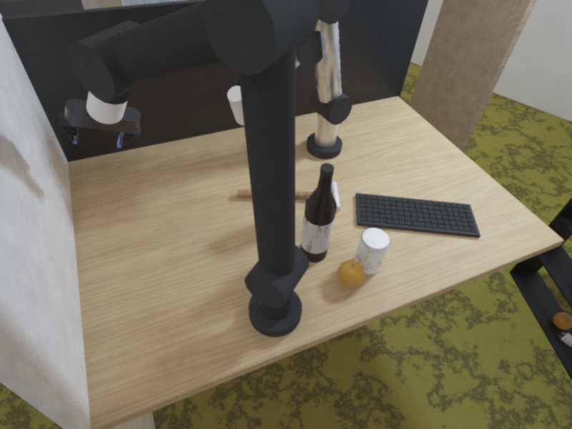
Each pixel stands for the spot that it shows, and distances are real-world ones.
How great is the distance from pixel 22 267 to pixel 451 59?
2199 millimetres

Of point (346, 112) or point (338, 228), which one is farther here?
point (346, 112)

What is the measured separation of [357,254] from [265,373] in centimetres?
92.7

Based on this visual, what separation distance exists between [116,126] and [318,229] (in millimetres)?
498

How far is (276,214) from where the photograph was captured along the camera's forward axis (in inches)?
24.81

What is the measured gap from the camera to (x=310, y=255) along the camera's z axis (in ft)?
3.33

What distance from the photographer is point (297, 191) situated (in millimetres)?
1182

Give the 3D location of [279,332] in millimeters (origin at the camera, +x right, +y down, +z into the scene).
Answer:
(-14, 264, 864)

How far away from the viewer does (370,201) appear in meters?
1.18

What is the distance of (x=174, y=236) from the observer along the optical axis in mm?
1072

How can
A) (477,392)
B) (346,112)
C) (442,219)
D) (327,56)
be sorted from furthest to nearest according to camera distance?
(477,392) > (346,112) > (442,219) > (327,56)

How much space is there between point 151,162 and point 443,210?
948 millimetres

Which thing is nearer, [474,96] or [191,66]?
[191,66]

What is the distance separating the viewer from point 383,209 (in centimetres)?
116.1

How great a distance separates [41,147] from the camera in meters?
0.97

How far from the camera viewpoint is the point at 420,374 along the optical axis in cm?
169.8

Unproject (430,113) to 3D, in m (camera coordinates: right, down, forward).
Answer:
(0.884, -0.621, 2.361)
